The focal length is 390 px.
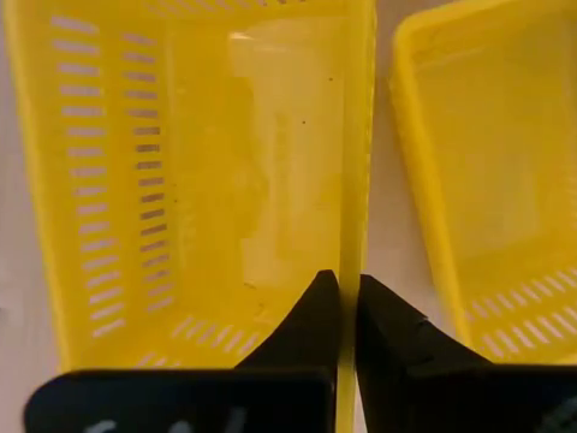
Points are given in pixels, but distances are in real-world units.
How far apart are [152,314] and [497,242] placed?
17.8cm

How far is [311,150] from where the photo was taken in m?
0.178

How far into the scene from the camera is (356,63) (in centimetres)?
8.3

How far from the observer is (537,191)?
198 mm

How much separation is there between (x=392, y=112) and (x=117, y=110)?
4.76 inches

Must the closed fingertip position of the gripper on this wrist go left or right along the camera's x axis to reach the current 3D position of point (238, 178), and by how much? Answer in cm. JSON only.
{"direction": "left", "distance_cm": 4.0}

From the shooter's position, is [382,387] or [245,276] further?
[245,276]

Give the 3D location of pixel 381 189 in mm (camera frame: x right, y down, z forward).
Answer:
(47, -14, 193)

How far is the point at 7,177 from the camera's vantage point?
18.4cm

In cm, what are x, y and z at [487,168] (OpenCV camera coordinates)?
(10.2, -2.4, 19.3)

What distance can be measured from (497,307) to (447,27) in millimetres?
138

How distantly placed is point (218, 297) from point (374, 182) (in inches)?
3.77

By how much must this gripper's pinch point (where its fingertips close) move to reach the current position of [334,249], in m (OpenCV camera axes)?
(0.006, -0.003, 0.077)

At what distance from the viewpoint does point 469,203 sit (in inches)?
7.77

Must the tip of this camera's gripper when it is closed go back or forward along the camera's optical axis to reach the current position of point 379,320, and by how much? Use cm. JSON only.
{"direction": "back", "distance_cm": 3.4}

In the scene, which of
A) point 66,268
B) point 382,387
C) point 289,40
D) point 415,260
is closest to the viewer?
point 382,387

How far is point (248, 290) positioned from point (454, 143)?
126 mm

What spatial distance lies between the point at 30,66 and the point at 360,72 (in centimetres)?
10.6

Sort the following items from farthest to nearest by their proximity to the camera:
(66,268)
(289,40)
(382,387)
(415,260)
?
1. (415,260)
2. (289,40)
3. (66,268)
4. (382,387)

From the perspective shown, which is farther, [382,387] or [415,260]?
[415,260]

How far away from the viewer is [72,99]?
139 mm

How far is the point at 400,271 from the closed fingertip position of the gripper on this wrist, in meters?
0.106

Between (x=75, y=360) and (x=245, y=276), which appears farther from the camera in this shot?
(x=245, y=276)

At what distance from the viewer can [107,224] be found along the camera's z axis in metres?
0.154

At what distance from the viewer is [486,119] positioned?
7.39 inches

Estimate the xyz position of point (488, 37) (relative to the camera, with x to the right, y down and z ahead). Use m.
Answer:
(0.094, -0.084, 0.177)

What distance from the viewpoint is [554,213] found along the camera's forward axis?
20.1cm
